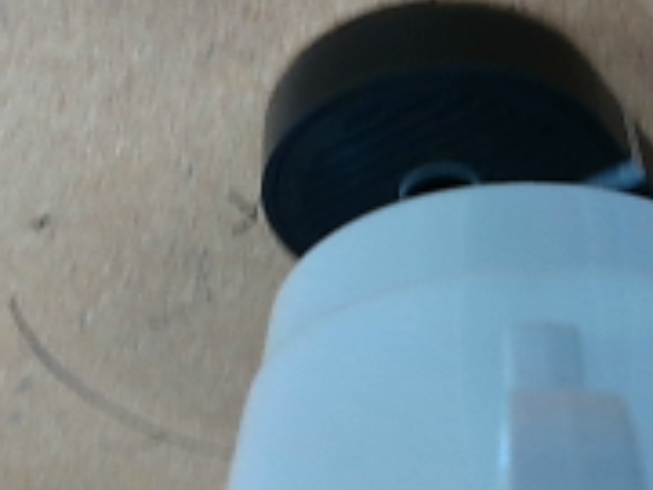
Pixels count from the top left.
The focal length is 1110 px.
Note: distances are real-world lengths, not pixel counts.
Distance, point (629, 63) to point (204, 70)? 0.139 m.
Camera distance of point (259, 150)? 0.392 m.
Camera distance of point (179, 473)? 0.586 m.
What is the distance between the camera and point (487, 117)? 0.335 m.
